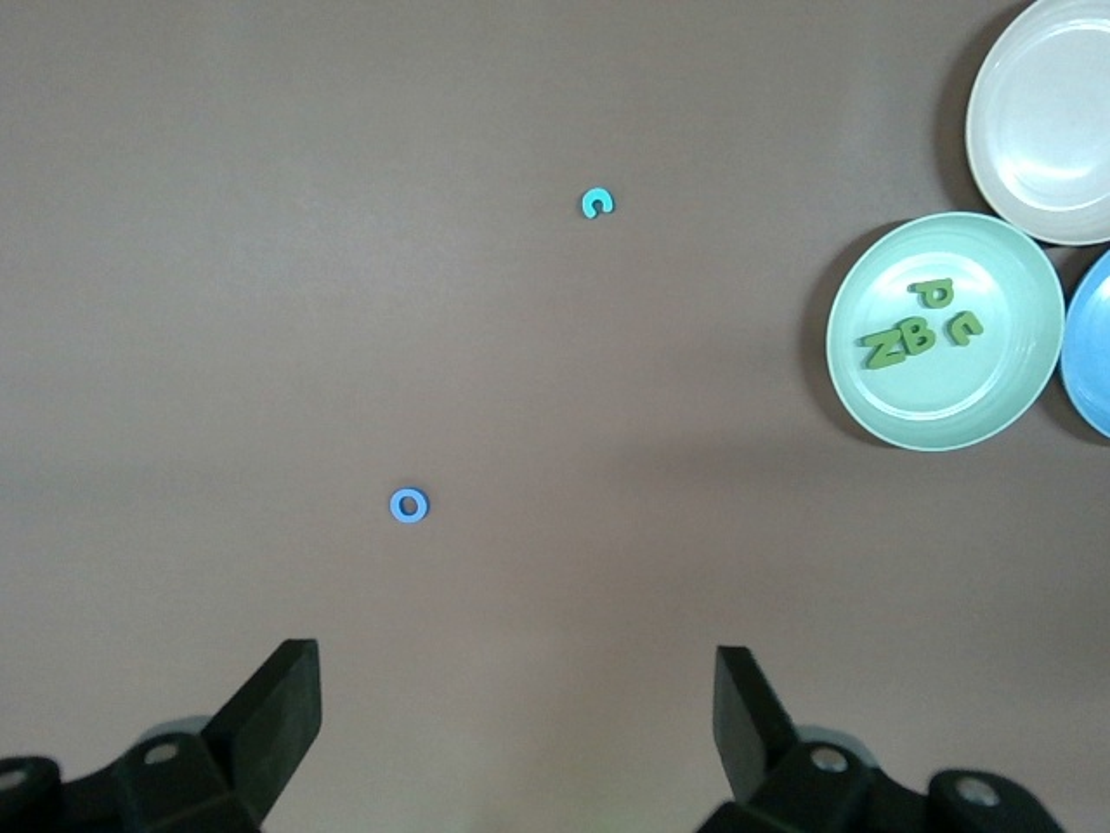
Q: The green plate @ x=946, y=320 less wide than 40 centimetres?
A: Yes.
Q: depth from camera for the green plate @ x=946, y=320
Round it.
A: 57 centimetres.
